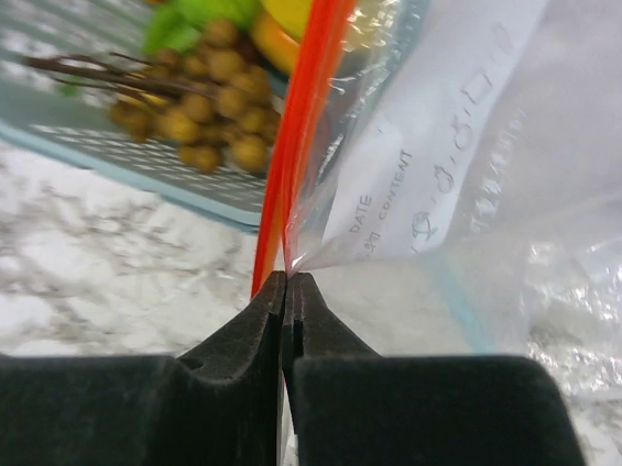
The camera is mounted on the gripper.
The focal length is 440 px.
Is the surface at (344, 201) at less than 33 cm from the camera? yes
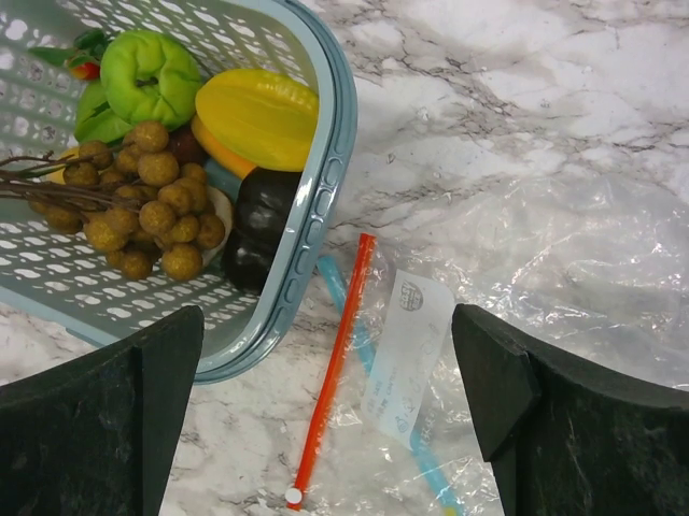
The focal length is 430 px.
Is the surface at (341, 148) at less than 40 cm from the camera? yes
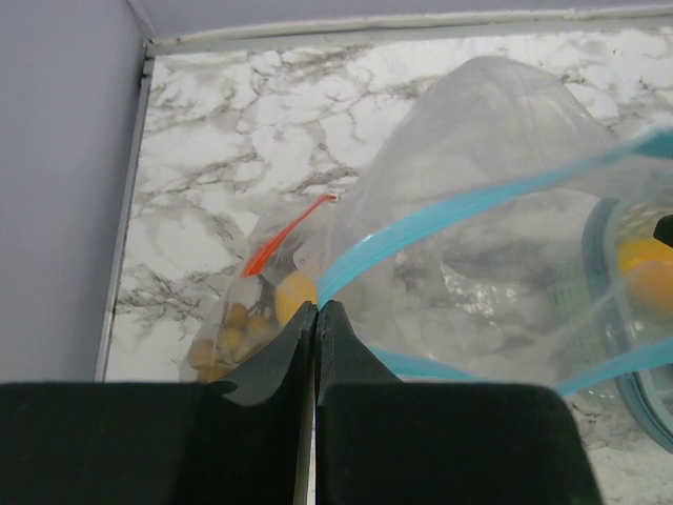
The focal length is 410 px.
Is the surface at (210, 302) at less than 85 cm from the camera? yes
